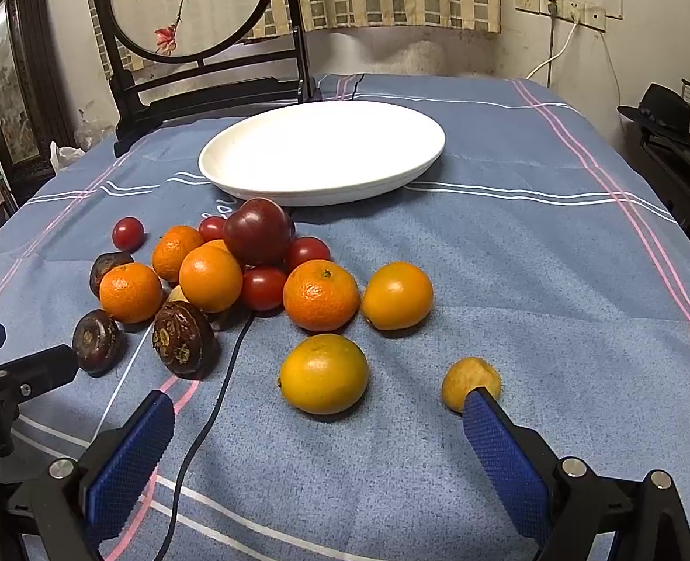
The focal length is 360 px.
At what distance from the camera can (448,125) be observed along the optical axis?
43.9 centimetres

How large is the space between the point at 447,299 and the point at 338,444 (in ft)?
0.36

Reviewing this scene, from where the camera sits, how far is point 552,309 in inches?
7.92

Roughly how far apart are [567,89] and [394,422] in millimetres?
1271

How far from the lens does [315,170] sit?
1.161 ft

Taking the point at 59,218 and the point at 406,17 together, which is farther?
the point at 406,17

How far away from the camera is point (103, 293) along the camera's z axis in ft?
0.66

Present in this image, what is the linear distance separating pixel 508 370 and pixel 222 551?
167 mm

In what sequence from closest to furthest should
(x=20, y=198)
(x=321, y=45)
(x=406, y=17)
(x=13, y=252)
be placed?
(x=13, y=252)
(x=406, y=17)
(x=321, y=45)
(x=20, y=198)

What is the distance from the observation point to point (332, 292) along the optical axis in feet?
0.64

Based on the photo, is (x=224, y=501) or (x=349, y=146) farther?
(x=349, y=146)

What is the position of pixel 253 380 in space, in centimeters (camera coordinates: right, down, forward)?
(-4.9, 5.4, 18.5)

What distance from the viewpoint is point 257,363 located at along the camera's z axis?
0.633ft

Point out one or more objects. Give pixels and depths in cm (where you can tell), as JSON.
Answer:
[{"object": "thin black cable", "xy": [215, 410]}, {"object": "small brownish fruit", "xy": [471, 383]}, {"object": "dark wooden screen stand", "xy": [196, 10], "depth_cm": 41.2}, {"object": "yellow-orange citrus", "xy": [325, 374], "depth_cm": 15.1}]

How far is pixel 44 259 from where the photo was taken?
293 millimetres

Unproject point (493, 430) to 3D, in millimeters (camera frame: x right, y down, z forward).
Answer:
(43, 42, 90)

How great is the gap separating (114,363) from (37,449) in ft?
0.28

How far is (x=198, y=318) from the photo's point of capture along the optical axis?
0.600ft
